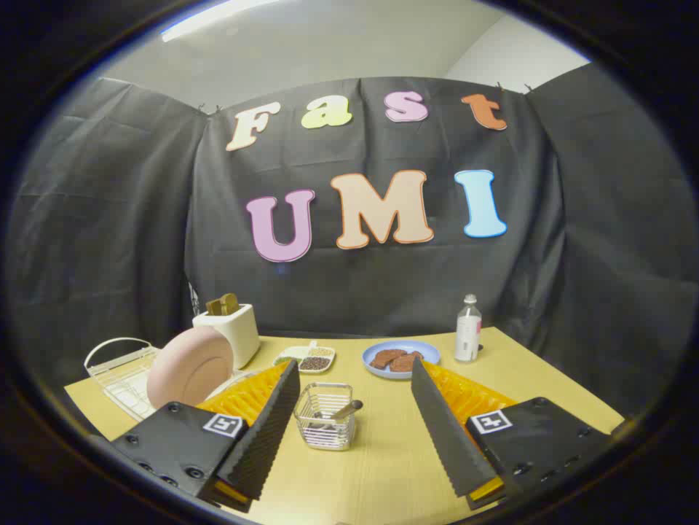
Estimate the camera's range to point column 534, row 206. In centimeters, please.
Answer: 67.8 cm
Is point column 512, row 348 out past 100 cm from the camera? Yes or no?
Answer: No
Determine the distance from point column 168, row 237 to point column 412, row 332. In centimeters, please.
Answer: 116.6 cm
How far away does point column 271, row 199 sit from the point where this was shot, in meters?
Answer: 0.938 m
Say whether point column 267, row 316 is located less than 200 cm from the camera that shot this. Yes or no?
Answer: Yes
